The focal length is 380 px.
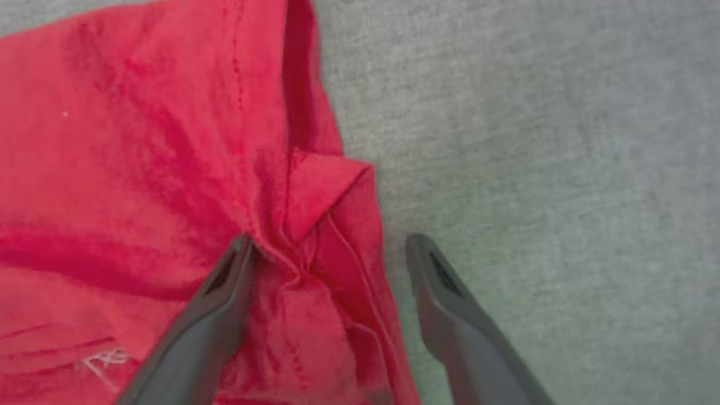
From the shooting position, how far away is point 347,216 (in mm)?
100

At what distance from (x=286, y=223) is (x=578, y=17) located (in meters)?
0.093

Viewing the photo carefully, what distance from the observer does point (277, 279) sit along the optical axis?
3.85 inches

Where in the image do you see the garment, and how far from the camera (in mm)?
(66, 219), 99 mm

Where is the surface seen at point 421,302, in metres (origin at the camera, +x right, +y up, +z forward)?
(0.014, -0.023, 0.087)

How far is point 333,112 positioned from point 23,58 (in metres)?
0.088

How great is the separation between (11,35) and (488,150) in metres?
0.137

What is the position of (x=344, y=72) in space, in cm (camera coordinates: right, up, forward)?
(-0.4, 3.5, 10.4)

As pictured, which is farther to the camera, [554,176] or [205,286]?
[554,176]

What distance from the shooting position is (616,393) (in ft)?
0.343

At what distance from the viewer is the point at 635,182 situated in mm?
103

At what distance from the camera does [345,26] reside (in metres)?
0.105

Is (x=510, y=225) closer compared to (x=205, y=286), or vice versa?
(x=205, y=286)

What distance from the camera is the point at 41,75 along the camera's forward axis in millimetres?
96

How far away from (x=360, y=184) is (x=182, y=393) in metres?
0.063

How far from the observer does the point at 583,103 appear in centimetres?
10.3

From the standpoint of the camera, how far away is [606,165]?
0.103 m
